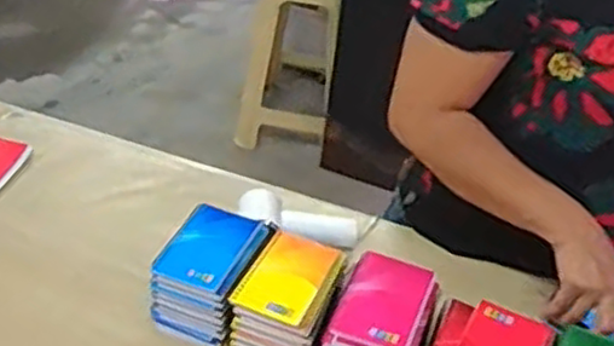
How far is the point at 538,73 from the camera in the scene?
1.01 metres

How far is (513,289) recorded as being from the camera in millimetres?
1152

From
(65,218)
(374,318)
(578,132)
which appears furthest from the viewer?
(65,218)

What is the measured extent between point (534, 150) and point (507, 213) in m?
0.09

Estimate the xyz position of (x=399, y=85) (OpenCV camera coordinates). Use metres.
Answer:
(0.119, -0.115, 1.051)

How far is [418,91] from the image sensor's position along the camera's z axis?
3.435 ft

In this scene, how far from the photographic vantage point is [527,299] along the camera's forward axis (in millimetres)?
1134

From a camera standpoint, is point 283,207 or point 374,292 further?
point 283,207

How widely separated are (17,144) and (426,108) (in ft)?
2.24

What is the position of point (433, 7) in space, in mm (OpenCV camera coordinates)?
(154, -203, 993)

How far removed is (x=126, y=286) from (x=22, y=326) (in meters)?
0.14

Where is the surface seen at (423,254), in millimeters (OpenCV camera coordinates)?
(175, 124, 1236)

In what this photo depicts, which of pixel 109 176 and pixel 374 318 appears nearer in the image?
pixel 374 318

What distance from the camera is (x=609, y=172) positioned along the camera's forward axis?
1.04 metres

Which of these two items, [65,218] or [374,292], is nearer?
[374,292]

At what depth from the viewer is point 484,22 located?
984mm

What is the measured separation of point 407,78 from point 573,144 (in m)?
0.22

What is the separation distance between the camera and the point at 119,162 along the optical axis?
1291 millimetres

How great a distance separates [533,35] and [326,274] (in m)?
0.38

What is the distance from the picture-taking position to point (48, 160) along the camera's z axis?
127.1 centimetres

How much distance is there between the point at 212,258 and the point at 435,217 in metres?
0.38

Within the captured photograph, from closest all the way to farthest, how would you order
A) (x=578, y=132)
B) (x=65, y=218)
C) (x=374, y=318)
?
(x=374, y=318) < (x=578, y=132) < (x=65, y=218)

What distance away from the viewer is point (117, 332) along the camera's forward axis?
0.99 m
